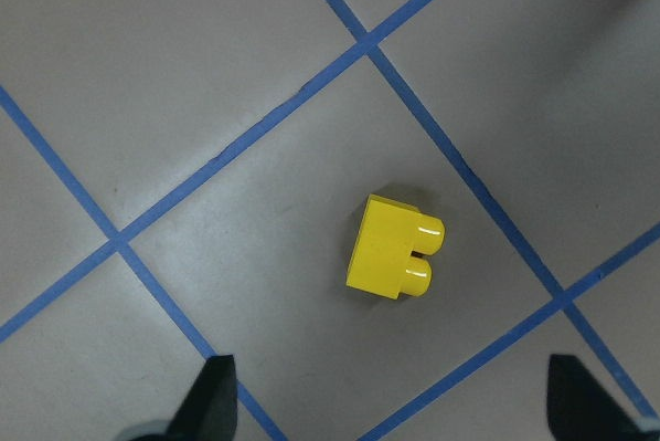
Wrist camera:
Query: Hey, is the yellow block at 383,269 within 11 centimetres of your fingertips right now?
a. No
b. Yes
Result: a
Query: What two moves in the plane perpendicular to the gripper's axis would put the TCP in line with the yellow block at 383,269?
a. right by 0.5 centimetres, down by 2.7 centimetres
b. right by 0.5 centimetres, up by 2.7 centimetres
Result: a
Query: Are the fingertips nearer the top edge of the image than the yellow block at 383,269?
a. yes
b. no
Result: b
